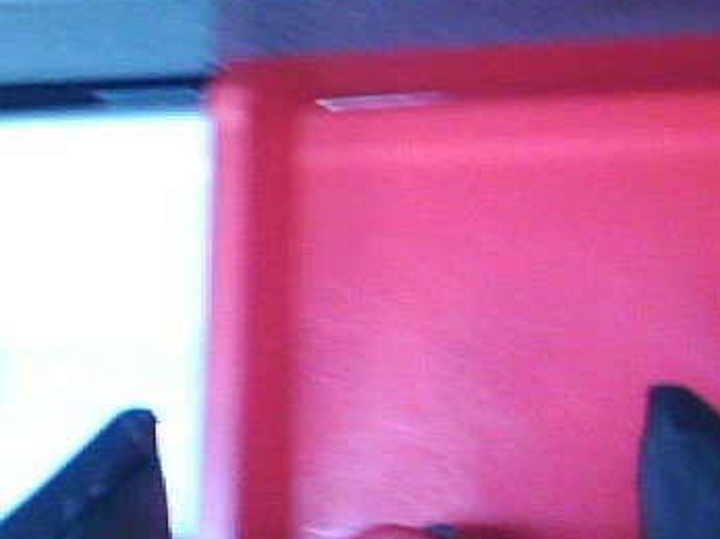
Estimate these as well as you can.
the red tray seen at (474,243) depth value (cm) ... 34.2
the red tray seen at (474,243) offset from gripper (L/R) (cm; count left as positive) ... -2.3
